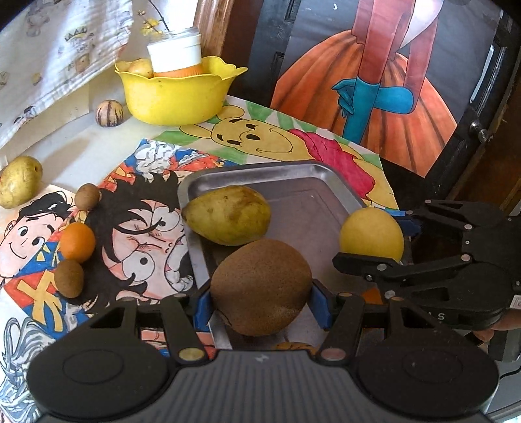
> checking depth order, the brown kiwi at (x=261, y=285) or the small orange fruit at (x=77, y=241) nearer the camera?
the brown kiwi
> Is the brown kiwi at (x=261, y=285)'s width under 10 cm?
yes
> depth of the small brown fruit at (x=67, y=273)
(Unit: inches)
5.3 in
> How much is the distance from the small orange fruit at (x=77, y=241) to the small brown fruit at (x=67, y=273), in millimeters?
28 mm
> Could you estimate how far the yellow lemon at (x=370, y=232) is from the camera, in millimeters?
177 mm
